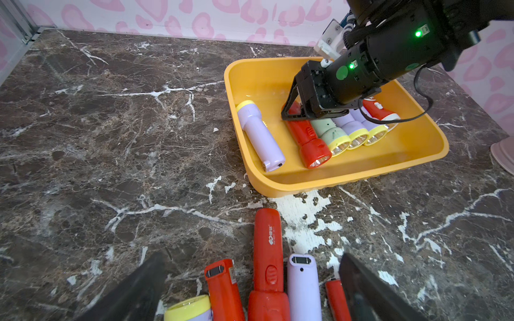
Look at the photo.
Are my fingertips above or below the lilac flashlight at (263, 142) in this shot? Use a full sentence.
In the shot, the fingertips are below the lilac flashlight at (263, 142).
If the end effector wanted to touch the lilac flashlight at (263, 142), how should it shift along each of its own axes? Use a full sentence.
Go 1.9 cm to the right, 2.2 cm down and 21.1 cm forward.
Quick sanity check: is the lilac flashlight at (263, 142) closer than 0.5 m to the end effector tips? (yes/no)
yes
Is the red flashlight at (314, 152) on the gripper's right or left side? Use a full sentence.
To grasp the red flashlight at (314, 152), the jaws have to slide right.
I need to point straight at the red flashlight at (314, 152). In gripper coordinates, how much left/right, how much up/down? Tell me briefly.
Go 10.2 cm to the right and 3.4 cm down.
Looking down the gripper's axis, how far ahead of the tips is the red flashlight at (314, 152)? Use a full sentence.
The approach depth from the fingertips to the red flashlight at (314, 152) is about 20.2 cm.
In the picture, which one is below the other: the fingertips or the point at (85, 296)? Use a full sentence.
In the picture, the point at (85, 296) is below the fingertips.
